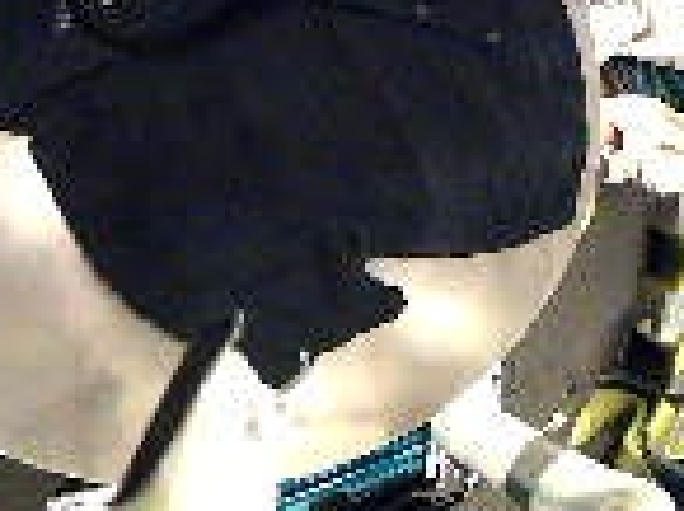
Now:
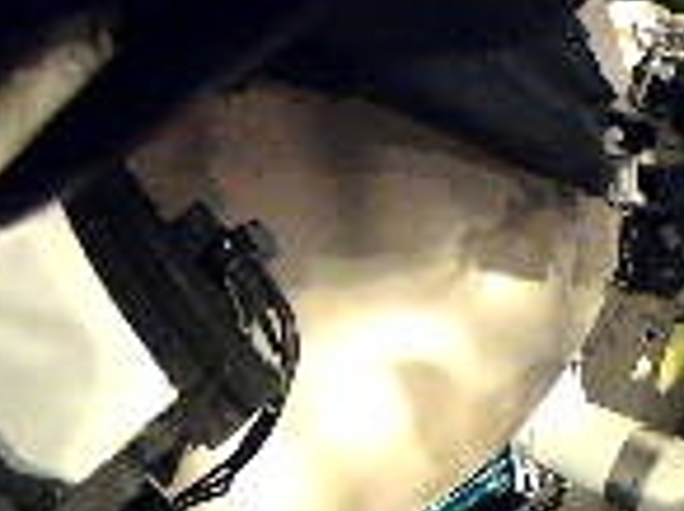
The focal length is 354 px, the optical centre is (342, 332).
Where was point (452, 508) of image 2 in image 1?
[369, 476]
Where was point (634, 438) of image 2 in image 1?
[535, 442]
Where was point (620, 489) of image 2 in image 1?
[518, 481]
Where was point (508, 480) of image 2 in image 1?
[420, 467]
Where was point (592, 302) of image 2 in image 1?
[520, 323]
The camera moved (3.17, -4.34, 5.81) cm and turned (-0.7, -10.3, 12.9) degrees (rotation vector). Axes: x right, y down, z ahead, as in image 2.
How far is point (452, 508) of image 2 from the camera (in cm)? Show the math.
Same point in image 1: (369, 476)
Lens distortion: too large to triangulate
Depth ≈ 38.5 cm
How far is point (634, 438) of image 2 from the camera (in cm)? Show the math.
Same point in image 1: (535, 442)
Lens distortion: too large to triangulate
Depth ≈ 28.6 cm
